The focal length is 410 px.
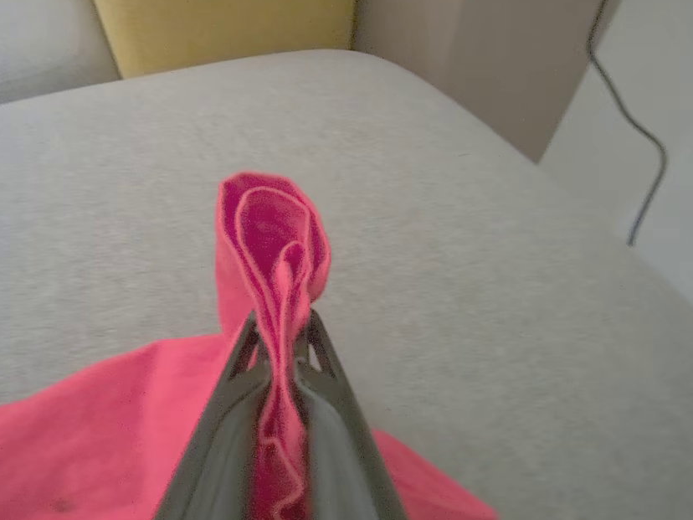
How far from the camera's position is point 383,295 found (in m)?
0.227

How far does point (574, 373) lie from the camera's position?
0.703ft

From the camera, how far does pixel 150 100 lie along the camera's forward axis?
14.24 inches

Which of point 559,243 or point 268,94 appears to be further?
point 268,94

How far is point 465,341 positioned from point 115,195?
232 mm

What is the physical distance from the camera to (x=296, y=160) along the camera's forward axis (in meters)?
0.307

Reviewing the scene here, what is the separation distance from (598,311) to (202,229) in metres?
0.226

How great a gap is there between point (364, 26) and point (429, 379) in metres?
0.530

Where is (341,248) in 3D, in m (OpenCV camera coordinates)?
(-0.004, -0.007, 0.247)

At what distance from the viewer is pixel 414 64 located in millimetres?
526

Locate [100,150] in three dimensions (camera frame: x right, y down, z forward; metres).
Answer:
(-0.188, -0.085, 0.296)

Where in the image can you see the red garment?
(269, 226)

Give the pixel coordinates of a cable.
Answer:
(621, 105)

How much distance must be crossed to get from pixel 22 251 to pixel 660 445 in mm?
338

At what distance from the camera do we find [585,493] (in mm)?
180

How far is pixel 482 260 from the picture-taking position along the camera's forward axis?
0.839 feet

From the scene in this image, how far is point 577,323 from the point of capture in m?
0.235

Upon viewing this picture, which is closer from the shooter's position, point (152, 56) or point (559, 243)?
point (559, 243)

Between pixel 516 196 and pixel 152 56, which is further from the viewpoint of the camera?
pixel 152 56
